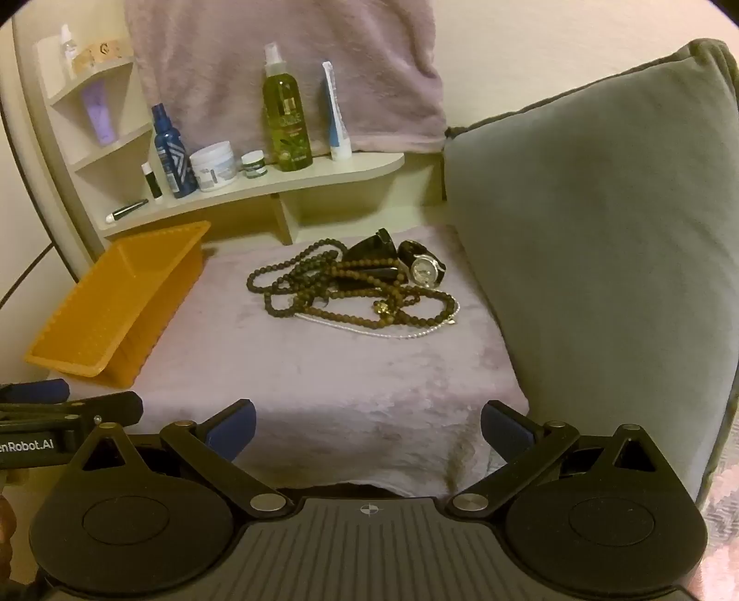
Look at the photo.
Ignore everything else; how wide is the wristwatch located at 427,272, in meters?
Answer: 0.036 m
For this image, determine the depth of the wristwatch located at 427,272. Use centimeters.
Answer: 36.7 cm
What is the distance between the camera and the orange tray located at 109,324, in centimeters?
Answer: 40.3 cm
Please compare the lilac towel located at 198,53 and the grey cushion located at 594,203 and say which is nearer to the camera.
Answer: the grey cushion
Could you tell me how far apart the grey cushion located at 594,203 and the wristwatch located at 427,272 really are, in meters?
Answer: 0.196 m
